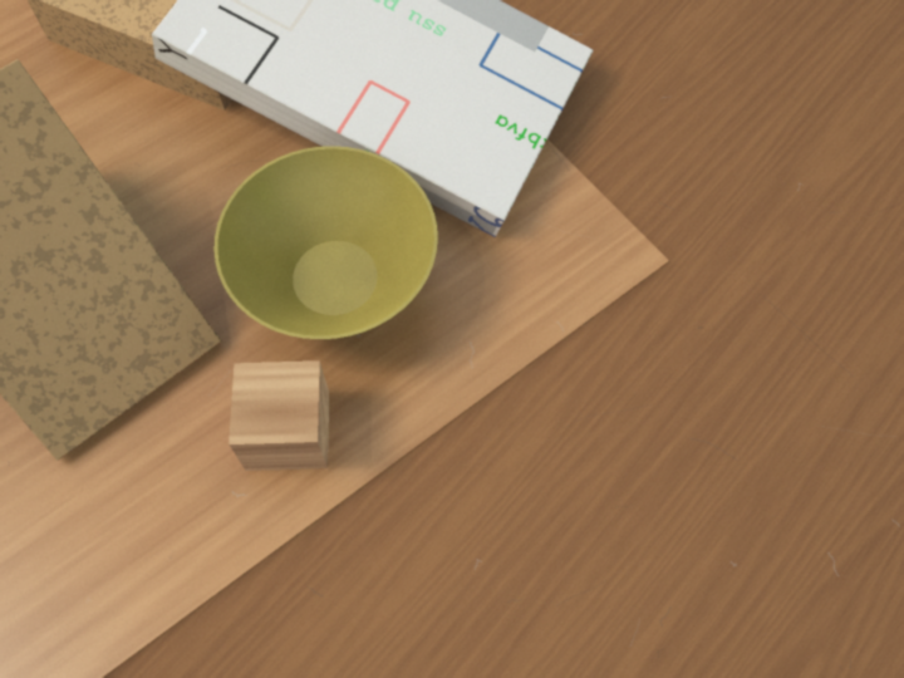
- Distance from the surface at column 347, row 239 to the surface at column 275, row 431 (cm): 10
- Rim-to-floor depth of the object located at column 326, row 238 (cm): 3
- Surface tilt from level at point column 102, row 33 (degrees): 90
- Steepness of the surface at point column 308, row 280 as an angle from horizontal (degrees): 0
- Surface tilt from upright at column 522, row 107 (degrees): 78
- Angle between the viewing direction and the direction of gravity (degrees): 25
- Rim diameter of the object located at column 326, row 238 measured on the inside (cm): 8
